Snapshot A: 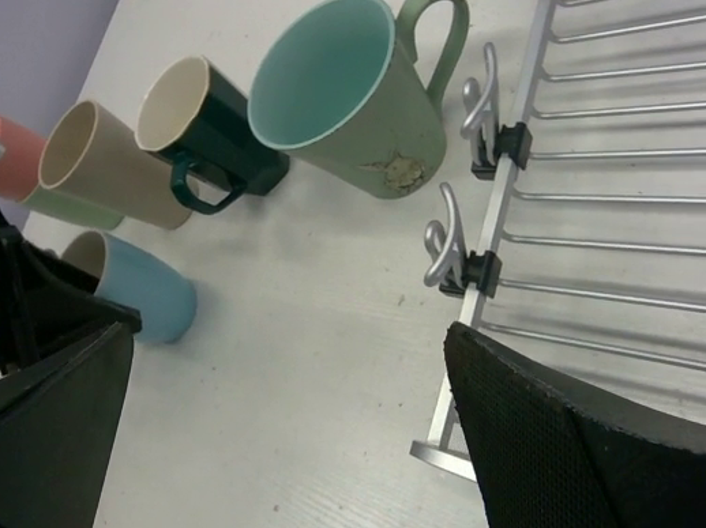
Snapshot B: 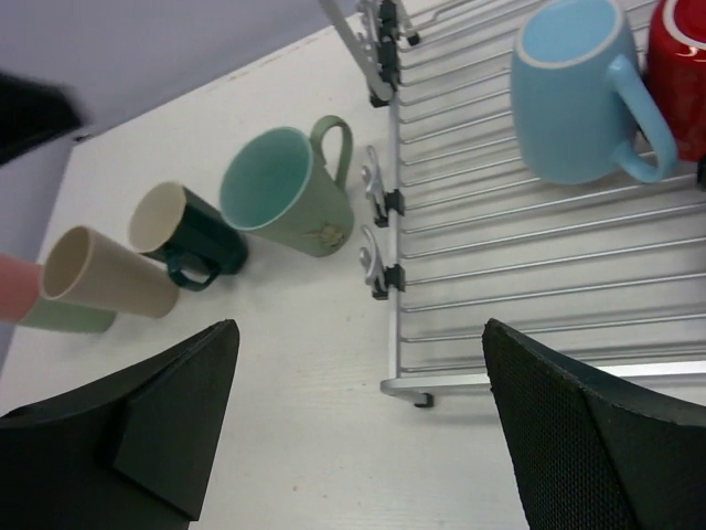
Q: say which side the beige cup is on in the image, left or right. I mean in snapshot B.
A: Left.
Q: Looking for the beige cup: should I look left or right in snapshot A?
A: Left.
